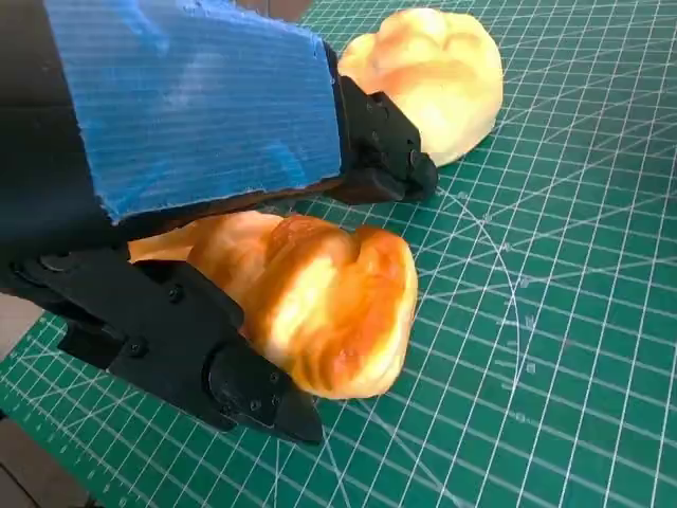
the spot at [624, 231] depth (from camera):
14.7 centimetres
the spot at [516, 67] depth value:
21.1 centimetres
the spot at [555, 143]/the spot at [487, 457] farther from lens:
the spot at [555, 143]
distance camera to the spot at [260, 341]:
11.7 centimetres
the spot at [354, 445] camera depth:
13.3 centimetres
